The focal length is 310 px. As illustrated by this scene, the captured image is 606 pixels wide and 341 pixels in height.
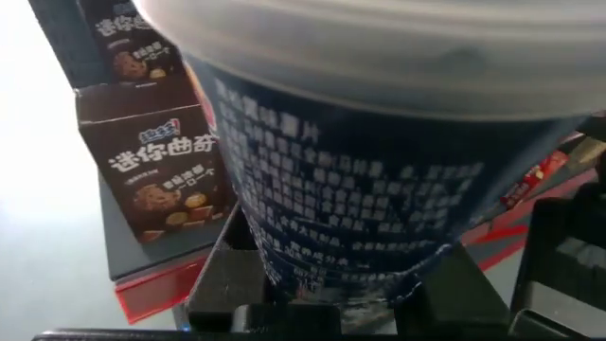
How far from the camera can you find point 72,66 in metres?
0.28
